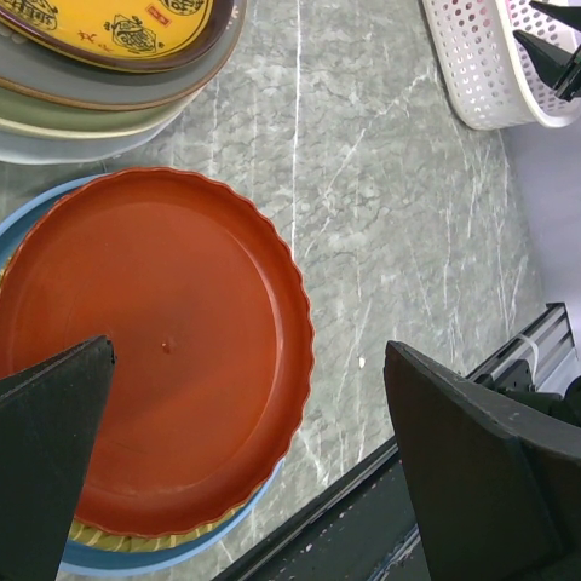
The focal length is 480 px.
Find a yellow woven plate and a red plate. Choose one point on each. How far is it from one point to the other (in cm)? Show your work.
Yellow woven plate: pixel (88, 535), depth ≈ 19.9 cm
Red plate: pixel (161, 260), depth ≈ 24.2 cm
Difference across the image ≈ 12.1 cm
Depth difference = 24.2 - 19.9 = 4.3 cm
Straight-line distance = sqrt(difference across the image^2 + depth difference^2) = sqrt(12.1^2 + 4.3^2) = 12.8 cm
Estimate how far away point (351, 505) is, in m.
0.361
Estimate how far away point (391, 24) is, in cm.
47.8
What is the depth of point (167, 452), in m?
0.234
